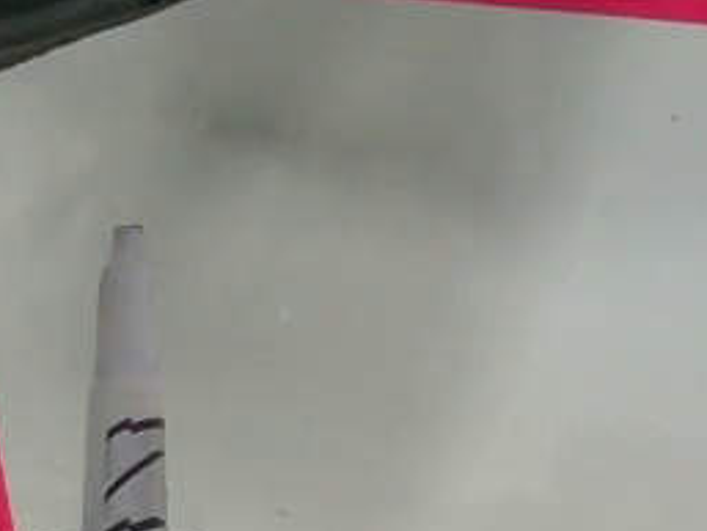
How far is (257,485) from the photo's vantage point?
9.61 inches

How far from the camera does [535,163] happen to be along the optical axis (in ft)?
0.614

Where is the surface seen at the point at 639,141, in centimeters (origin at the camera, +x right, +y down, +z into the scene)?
(3.9, -1.7, 18.3)

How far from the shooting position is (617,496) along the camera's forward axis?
232 mm

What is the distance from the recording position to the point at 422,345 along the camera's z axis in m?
0.214

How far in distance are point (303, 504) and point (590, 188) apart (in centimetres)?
9.4

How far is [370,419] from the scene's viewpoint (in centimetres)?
22.7

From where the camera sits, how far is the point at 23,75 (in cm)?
18.7

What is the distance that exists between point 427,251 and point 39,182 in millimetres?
66

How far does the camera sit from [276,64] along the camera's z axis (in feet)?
0.595

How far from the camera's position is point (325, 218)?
0.650ft

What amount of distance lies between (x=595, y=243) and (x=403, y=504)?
2.91 inches

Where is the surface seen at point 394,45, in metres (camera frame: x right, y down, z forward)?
(0.005, -0.030, 0.177)

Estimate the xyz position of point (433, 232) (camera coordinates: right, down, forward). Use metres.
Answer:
(0.012, -0.005, 0.198)

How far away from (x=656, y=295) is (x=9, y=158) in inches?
4.22

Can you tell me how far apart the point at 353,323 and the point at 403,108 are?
0.044m

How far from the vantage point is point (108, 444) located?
13.2cm
